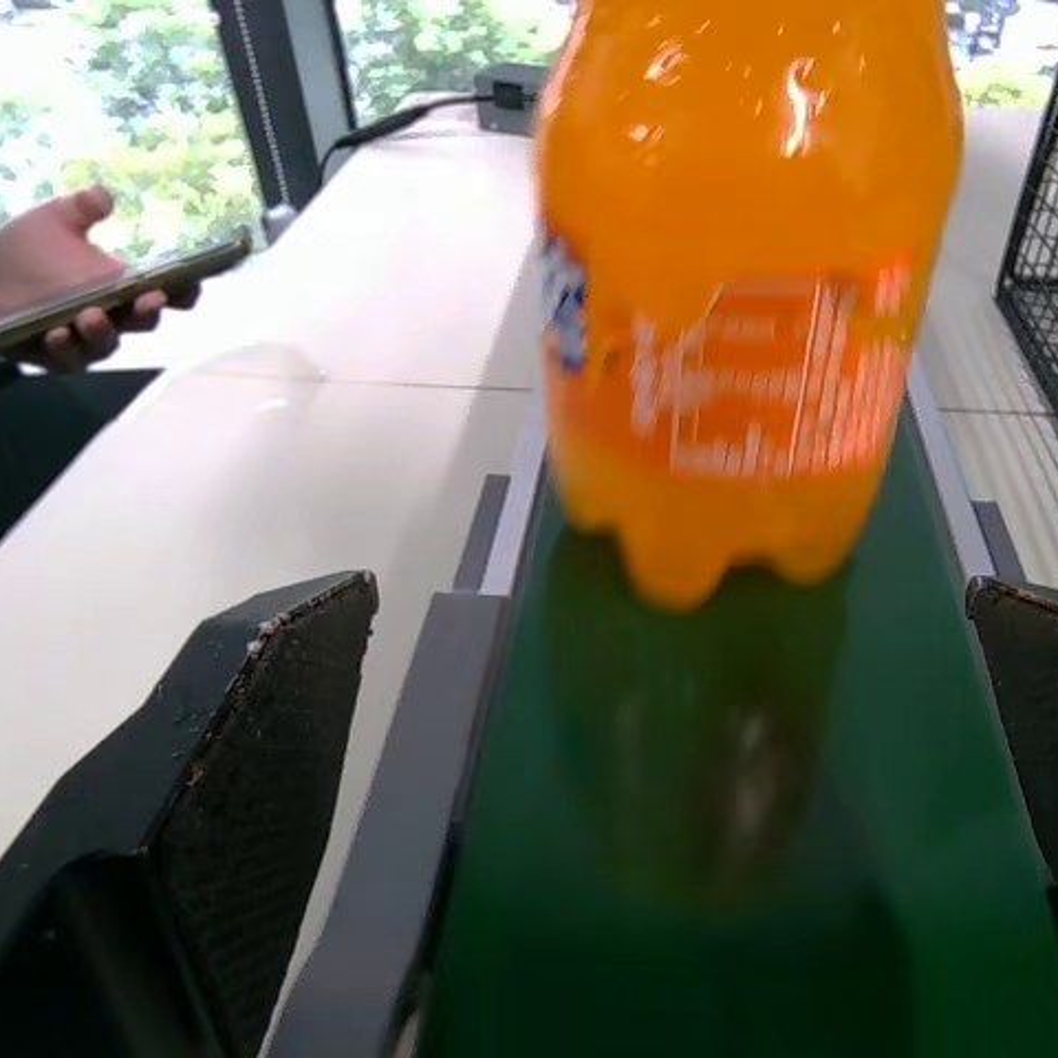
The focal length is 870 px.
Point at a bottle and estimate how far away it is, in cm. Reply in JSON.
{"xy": [750, 159], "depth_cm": 12.0}
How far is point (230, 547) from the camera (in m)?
0.28
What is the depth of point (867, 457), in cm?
15.1
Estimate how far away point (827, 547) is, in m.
0.16
